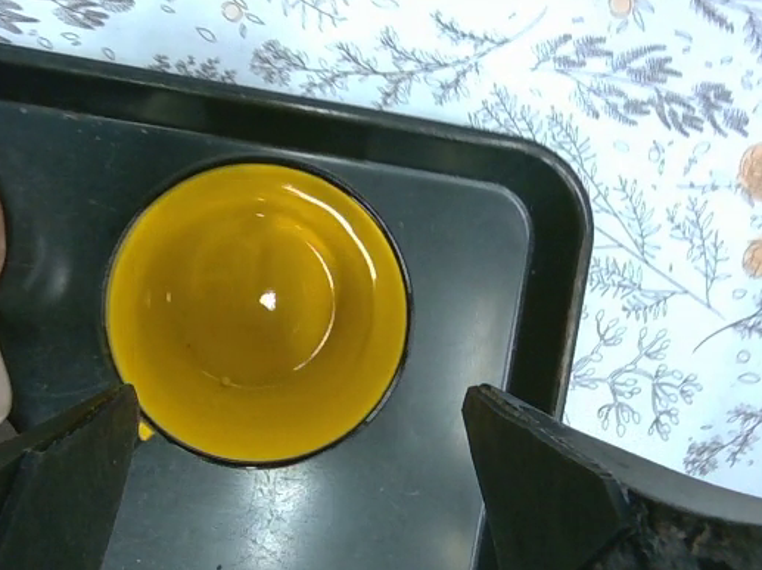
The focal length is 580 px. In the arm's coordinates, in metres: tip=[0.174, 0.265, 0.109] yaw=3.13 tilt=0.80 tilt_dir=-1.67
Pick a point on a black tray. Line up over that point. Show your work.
Black tray: at (344, 561)
Where the gripper would land: (290, 374)
Gap right in the picture: about 0.027 m
Gap up in the picture: about -0.095 m
Picture right, in the arm's axes = (cos(yaw), sin(yaw)) = (cos(3.13), sin(3.13)) = (-1.000, 0.012)
Picture up, in the arm's axes = (-sin(yaw), cos(yaw)) = (-0.012, -1.000)
Move = gap right * picture right + gap up * picture up = 0.027 * (-1.000, 0.012) + (-0.095) * (-0.012, -1.000) = (-0.026, 0.095) m
Goal = tip + move = (0.174, 0.265) + (-0.026, 0.095) = (0.148, 0.360) m
Distance to move = sqrt((-0.026)^2 + 0.095^2) = 0.098 m
Lined up before the move (within 0.02 m)? 0.098 >= 0.02, so no
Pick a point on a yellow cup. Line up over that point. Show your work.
Yellow cup: at (296, 355)
Where the gripper would land: (290, 374)
Gap right in the picture: about 0.002 m
Gap up in the picture: about 0.006 m
Picture right, in the arm's axes = (cos(yaw), sin(yaw)) = (cos(3.13), sin(3.13)) = (-1.000, 0.012)
Picture up, in the arm's axes = (-sin(yaw), cos(yaw)) = (-0.012, -1.000)
Move = gap right * picture right + gap up * picture up = 0.002 * (-1.000, 0.012) + 0.006 * (-0.012, -1.000) = (-0.002, -0.006) m
Goal = tip + move = (0.174, 0.265) + (-0.002, -0.006) = (0.172, 0.259) m
Distance to move = sqrt((-0.002)^2 + (-0.006)^2) = 0.006 m
Lined up before the move (within 0.02 m)? 0.006 < 0.02, so yes
